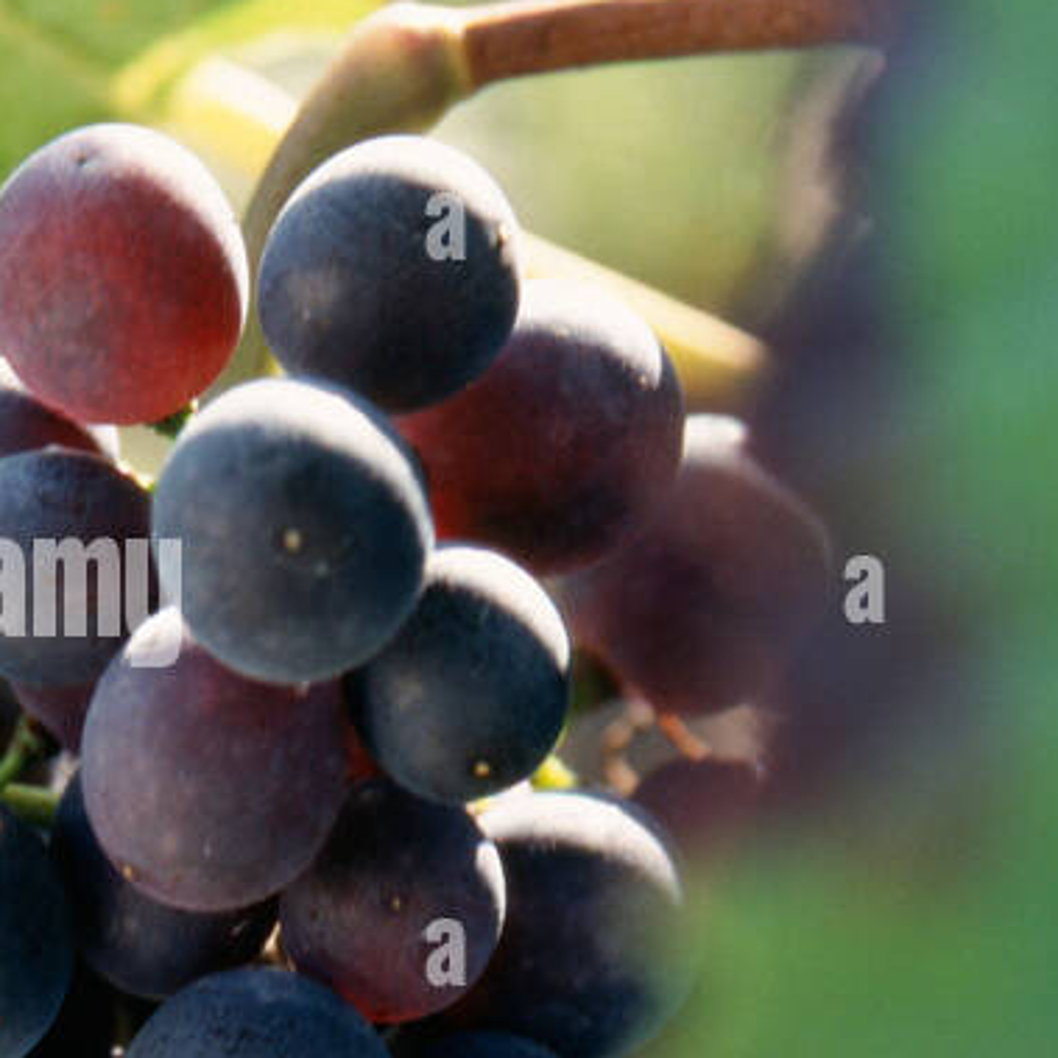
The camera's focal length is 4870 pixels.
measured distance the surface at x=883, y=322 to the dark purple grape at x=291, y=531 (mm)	53
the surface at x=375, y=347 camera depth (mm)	245
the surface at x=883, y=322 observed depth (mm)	182
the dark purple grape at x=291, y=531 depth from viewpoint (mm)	231
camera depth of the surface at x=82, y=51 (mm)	314
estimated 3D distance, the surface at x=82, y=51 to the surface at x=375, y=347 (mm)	75
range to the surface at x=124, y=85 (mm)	315
